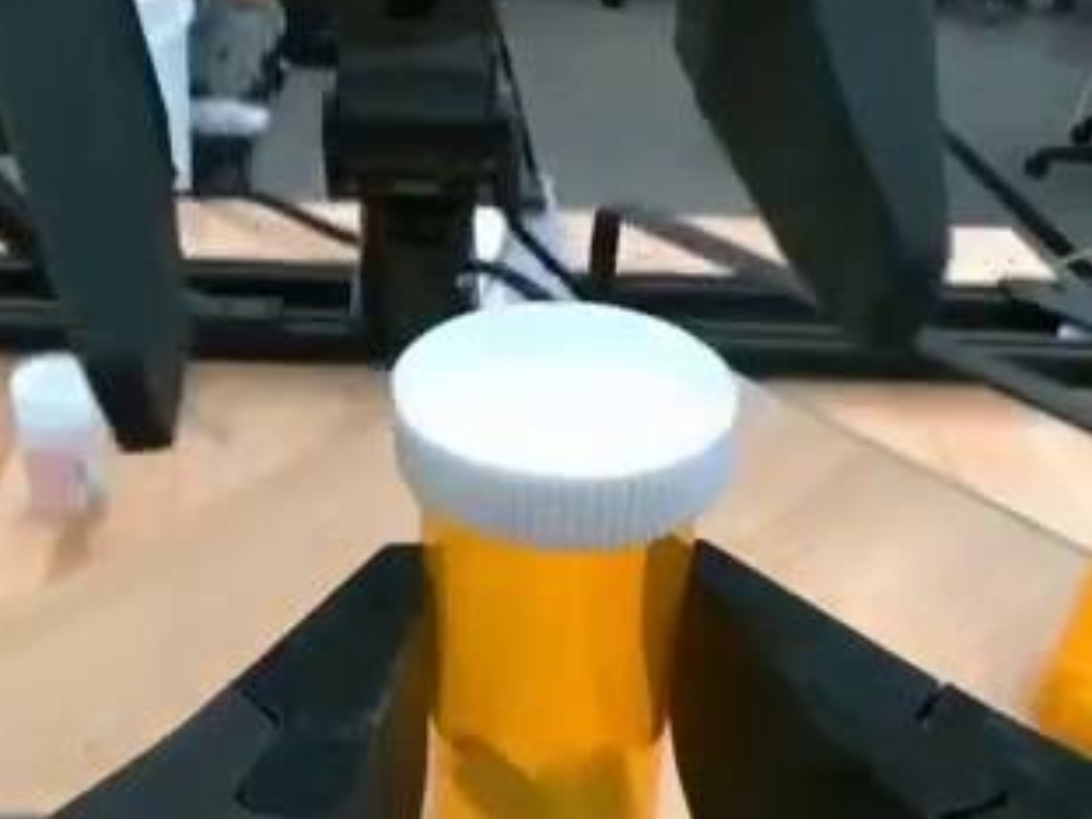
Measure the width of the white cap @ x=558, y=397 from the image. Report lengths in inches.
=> roughly 1.0 inches
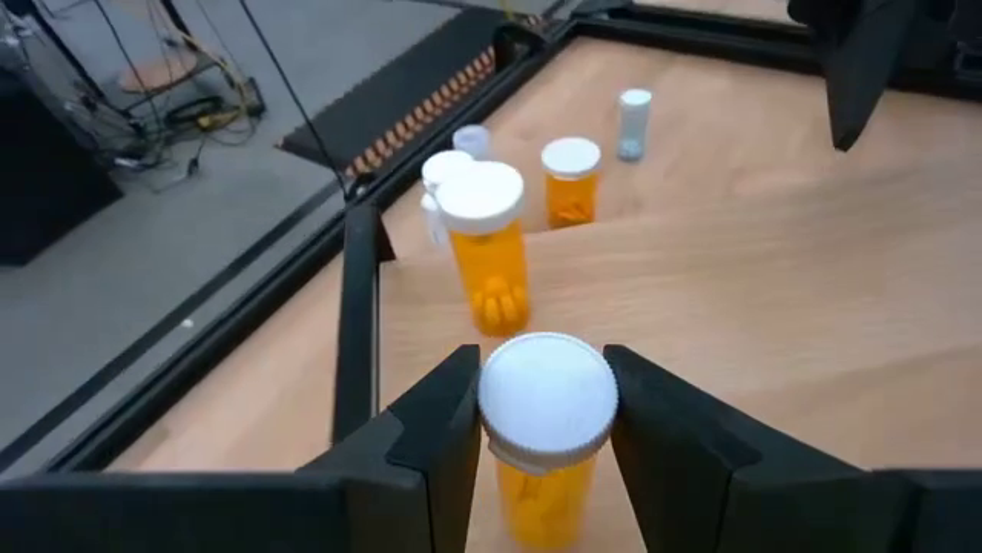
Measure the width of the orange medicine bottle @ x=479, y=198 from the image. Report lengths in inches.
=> roughly 0.8 inches
